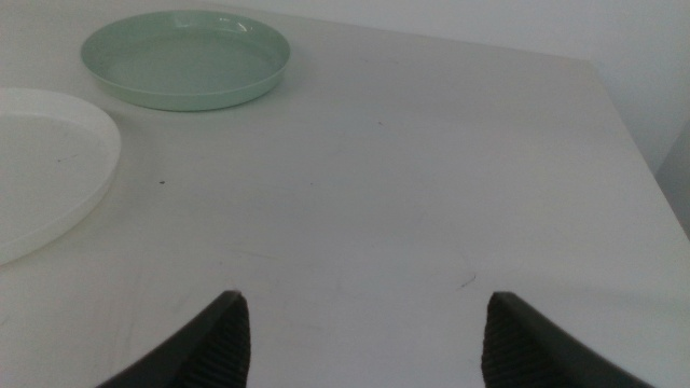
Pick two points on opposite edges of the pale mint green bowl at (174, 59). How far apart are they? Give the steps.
Physical size ~ 18.0 cm
Opposite edges: (83, 60), (287, 60)
Size in the image = 287 - 83 = 204 px
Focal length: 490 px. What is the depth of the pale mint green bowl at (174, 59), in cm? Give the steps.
Depth = focal length * physical size / size in the image = 490 * 18.0 / 204 = 43.2 cm
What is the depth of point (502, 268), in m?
0.304
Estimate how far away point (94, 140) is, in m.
0.363
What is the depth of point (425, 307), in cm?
27.5
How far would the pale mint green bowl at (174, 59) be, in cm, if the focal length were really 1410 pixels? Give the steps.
Depth = focal length * physical size / size in the image = 1410 * 18.0 / 204 = 124.4 cm
